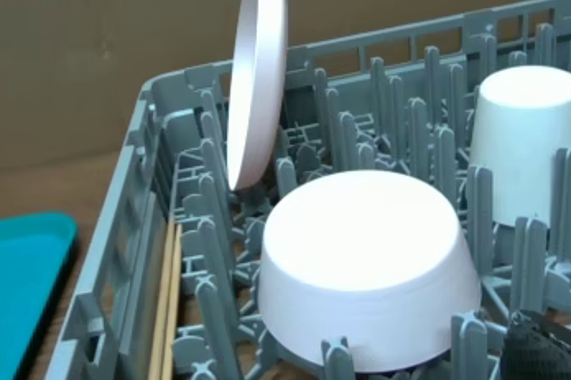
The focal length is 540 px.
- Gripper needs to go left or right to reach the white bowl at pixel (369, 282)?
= right
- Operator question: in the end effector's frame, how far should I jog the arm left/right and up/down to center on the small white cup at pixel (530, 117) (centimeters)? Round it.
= right: 16 and down: 4
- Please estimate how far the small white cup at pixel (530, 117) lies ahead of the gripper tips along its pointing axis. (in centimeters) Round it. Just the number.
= 22
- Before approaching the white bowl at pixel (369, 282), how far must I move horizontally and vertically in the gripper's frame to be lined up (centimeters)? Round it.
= right: 5 and down: 8
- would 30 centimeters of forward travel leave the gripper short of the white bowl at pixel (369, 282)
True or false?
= false
